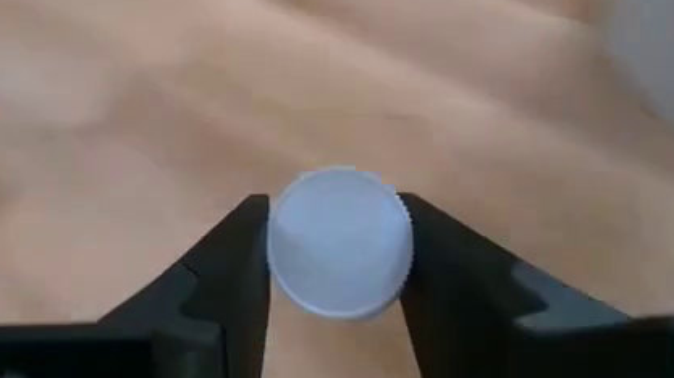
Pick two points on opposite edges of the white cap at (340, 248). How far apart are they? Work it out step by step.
True size ≈ 2.6 cm
Endpoints: (340, 168), (340, 319)
Size in the image = 319 − 168 = 151 px
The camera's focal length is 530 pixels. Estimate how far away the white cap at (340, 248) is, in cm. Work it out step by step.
Distance from the camera = focal length × true size / size in the image = 530 × 2.6 / 151 = 9.1 cm
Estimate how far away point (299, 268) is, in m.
0.088
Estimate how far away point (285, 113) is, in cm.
22.1
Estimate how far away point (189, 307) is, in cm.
6.1
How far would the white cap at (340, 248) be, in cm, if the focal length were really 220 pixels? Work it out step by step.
Distance from the camera = focal length × true size / size in the image = 220 × 2.6 / 151 = 3.8 cm
